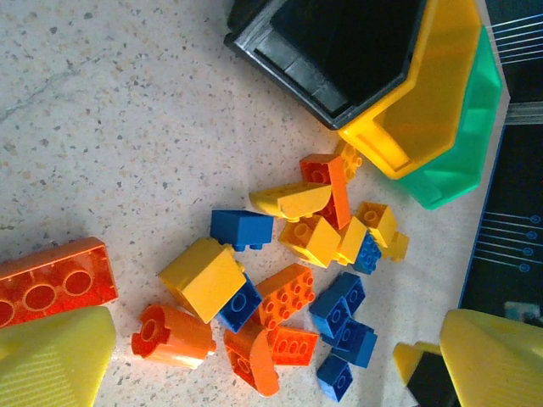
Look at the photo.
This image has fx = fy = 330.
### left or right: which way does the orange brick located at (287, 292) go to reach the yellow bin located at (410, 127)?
Right.

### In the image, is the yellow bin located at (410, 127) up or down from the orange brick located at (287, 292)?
Up.

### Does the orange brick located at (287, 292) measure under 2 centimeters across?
No.

